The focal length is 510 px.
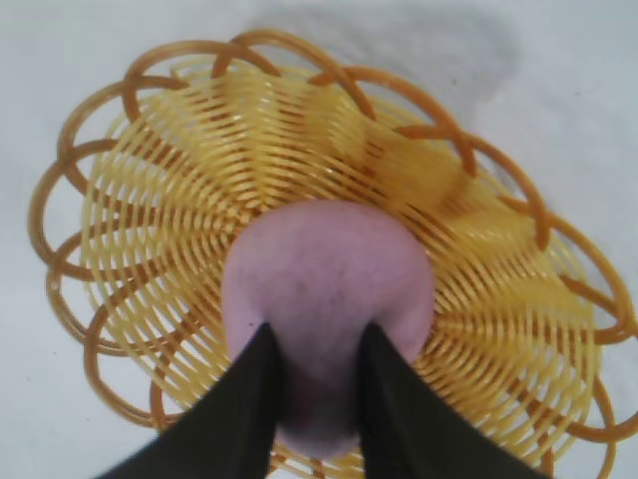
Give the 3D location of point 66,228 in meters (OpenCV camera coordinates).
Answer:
(-0.101, 0.000, 0.204)

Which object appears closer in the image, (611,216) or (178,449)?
(178,449)

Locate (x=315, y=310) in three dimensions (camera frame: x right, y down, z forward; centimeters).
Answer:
(-0.2, 1.9, 11.7)

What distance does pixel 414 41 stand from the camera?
176 millimetres

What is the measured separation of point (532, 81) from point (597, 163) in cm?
3.7

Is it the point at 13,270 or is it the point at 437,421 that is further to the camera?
the point at 13,270

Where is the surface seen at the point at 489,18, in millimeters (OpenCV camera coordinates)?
(56, -70, 172)

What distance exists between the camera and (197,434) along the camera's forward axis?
76 mm

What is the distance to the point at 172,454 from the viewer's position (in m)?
0.070

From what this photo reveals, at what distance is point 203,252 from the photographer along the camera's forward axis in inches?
6.72

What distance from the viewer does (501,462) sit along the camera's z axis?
0.070 m

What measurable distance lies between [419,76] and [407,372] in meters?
0.115

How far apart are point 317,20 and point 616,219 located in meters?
0.126

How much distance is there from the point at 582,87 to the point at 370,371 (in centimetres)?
13.1

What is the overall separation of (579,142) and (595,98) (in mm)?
15

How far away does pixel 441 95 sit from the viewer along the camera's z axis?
7.04 inches

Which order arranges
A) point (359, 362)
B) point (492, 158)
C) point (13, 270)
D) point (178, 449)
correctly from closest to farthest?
point (178, 449) < point (359, 362) < point (492, 158) < point (13, 270)

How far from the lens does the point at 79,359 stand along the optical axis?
0.219 m

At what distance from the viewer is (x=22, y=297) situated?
21.4cm

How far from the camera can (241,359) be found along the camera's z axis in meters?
0.100

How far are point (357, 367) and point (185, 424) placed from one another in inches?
1.87

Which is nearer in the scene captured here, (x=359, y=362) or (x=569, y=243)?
(x=359, y=362)

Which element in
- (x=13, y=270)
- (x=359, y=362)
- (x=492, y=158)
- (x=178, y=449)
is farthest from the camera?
(x=13, y=270)
